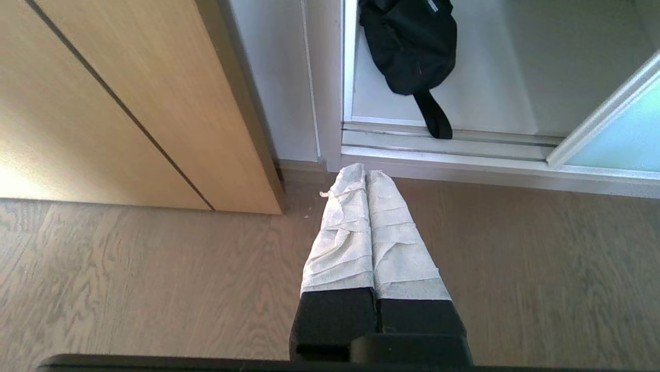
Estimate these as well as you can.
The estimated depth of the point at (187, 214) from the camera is 0.767m.
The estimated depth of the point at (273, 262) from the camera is 0.720m.
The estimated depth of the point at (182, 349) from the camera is 0.648m.
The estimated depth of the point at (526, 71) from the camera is 0.838m.
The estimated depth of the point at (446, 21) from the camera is 0.683m.
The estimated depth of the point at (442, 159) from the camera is 0.745m.
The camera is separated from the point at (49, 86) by 0.403m.
